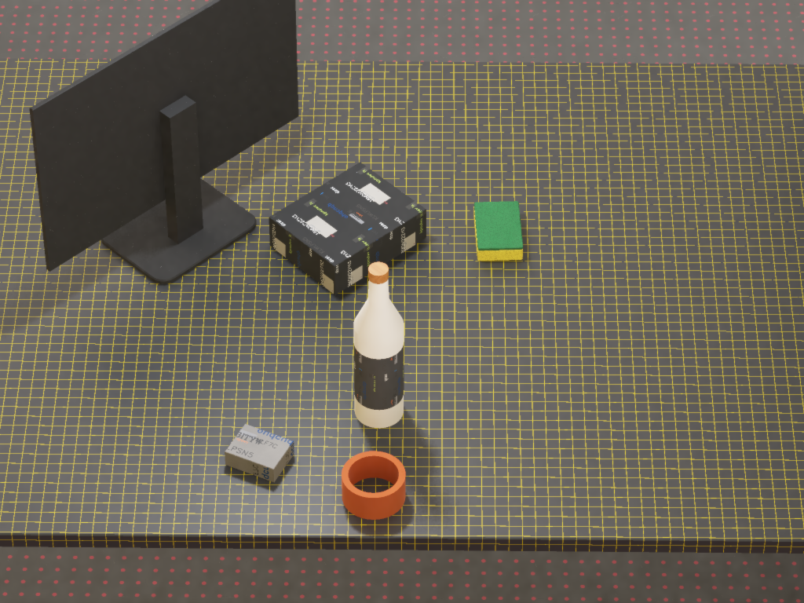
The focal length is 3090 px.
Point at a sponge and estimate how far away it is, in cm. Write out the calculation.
Pixel: (498, 231)
Edge pixels: (475, 231), (520, 229)
Size in pixels = √((520 - 475)² + (231 - 229)²) = 45 px
Real size ≈ 7.5 cm
Distance = focal length · real size / size in pixels = 3090 · 7.5 / 45 = 515.0 cm
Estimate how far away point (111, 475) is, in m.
4.699
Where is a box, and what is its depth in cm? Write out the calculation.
Pixel: (347, 228)
Edge pixels: (292, 262), (403, 192)
Size in pixels = √((403 - 292)² + (262 - 192)²) = 131 px
Real size ≈ 21.7 cm
Distance = focal length · real size / size in pixels = 3090 · 21.7 / 131 = 511.9 cm
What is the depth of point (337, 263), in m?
4.946
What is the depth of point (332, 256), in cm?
495.8
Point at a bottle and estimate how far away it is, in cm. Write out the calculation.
Pixel: (378, 355)
Edge pixels: (354, 345), (403, 345)
Size in pixels = 403 - 354 = 49 px
Real size ≈ 7.3 cm
Distance = focal length · real size / size in pixels = 3090 · 7.3 / 49 = 460.3 cm
